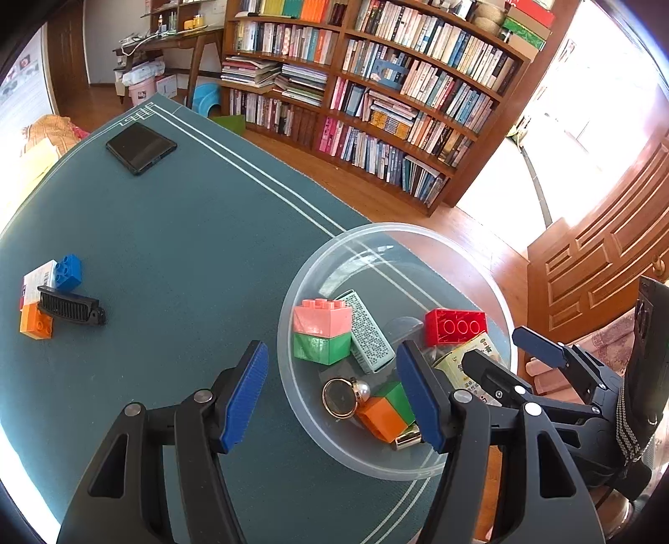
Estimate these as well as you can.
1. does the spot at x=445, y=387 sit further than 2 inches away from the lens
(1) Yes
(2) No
1
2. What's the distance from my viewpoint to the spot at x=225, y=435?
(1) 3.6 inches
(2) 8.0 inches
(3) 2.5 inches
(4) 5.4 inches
3
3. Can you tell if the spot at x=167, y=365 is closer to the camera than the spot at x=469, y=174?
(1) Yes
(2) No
1
